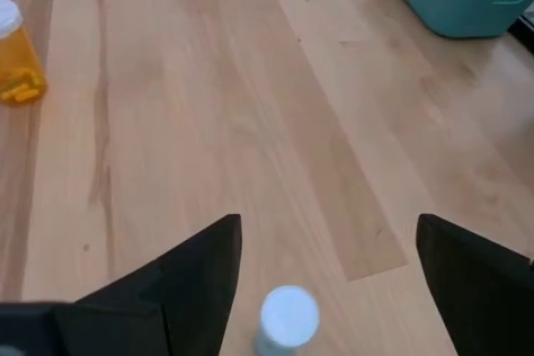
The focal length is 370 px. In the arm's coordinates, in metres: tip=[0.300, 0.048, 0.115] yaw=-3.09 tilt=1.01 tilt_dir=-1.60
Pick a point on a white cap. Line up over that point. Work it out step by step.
White cap: pixel (288, 320)
Where the gripper would land: (296, 299)
Error right in the image ≈ -0.003 m
Error up in the image ≈ -0.009 m
Image right, in the arm's axes = (cos(yaw), sin(yaw)) = (cos(-3.09), sin(-3.09)) = (-0.999, -0.052)
Image up, in the arm's axes = (-sin(yaw), cos(yaw)) = (0.052, -0.999)
Move = error right × image right + error up × image up = -0.003 × (-0.999, -0.052) + (-0.009) × (0.052, -0.999) = (0.003, 0.009) m
New position = tip + move = (0.300, 0.048) + (0.003, 0.009) = (0.303, 0.057) m
Distance to move = √(0.003² + 0.009²) = 0.009 m
Lined up before the move (within 0.02 m)? 0.009 < 0.02, so yes
